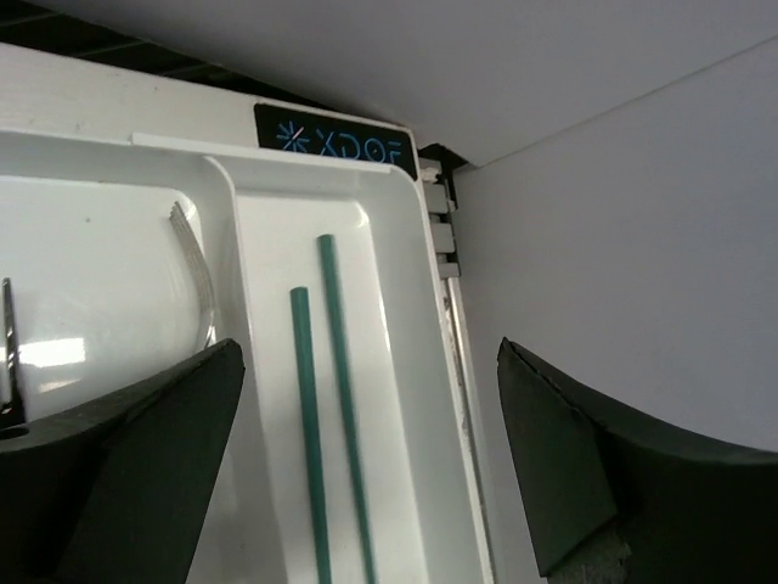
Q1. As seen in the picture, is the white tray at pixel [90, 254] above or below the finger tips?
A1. The white tray at pixel [90, 254] appears above the finger tips in the picture.

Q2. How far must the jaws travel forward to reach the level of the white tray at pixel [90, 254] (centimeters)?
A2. Estimated 4.2 centimeters.

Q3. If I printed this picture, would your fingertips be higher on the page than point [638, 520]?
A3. Yes.

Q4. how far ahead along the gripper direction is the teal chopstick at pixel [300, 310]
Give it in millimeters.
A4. Estimated 59 millimeters.

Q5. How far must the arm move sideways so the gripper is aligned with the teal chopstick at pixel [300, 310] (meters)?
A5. 0.037 meters to the left to line up with the teal chopstick at pixel [300, 310].

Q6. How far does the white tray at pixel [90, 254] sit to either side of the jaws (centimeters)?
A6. I'd say 10.6 centimeters to the left.

